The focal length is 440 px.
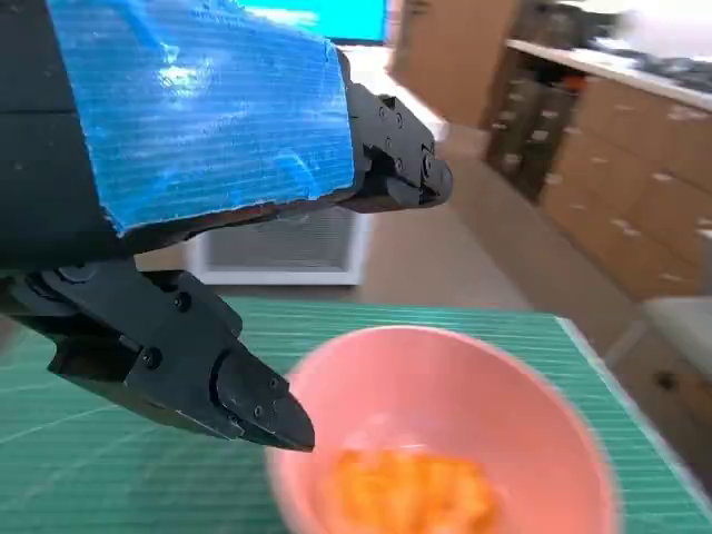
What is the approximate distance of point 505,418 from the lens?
32.4 cm

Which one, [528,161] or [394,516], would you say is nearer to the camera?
[394,516]

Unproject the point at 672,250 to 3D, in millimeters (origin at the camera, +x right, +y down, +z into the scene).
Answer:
(1334, -79, 1813)

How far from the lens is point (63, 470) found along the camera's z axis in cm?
30.1

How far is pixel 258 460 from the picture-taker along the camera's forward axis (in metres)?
0.330

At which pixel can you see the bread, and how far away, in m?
[412, 495], 0.258 m

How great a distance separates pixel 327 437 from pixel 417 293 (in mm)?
1515

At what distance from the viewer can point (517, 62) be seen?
3050 millimetres

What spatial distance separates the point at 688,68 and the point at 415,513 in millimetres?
2568

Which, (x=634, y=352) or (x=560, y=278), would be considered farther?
(x=560, y=278)

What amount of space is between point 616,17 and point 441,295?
2187 mm

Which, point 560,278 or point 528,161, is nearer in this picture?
point 560,278

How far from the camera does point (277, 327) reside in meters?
0.460

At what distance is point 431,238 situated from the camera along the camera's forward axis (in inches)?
87.60

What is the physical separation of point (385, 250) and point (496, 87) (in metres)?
1.999

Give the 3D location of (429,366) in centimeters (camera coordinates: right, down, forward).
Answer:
(6.0, 7.8, 34.9)

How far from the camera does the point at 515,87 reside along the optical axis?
3010mm

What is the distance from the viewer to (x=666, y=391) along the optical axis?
5.029ft
